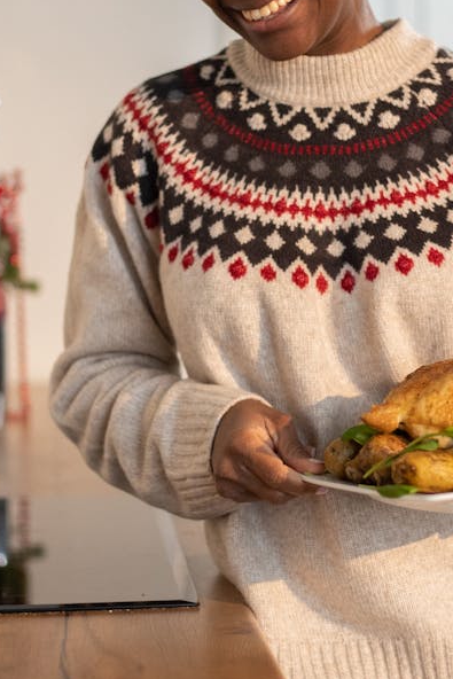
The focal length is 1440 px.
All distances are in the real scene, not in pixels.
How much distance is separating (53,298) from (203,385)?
1.74 meters

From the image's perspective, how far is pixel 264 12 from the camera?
3.49ft

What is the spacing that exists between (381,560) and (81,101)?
1.84 meters

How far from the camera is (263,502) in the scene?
1095mm

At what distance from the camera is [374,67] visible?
1139mm

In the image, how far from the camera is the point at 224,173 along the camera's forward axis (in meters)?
1.12

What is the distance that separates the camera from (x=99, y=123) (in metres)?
2.78

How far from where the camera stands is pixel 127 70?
2.75m

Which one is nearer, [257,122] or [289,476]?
[289,476]

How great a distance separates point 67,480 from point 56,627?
2.69 ft

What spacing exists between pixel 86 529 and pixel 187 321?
0.38 meters

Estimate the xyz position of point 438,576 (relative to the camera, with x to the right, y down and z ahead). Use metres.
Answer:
(0.16, 0.17, 1.07)

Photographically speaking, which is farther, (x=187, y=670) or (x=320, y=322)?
(x=320, y=322)

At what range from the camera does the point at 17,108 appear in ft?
9.01

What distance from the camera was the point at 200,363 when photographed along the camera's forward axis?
1094 mm

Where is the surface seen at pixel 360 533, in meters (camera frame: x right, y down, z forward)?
(0.10, 0.14, 1.06)

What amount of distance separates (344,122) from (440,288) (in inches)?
6.3

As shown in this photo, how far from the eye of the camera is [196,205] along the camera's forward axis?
43.6 inches

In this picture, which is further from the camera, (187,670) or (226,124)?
(226,124)

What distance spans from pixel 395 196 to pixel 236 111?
0.15 meters

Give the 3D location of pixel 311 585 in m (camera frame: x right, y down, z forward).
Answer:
(0.06, 0.18, 1.08)
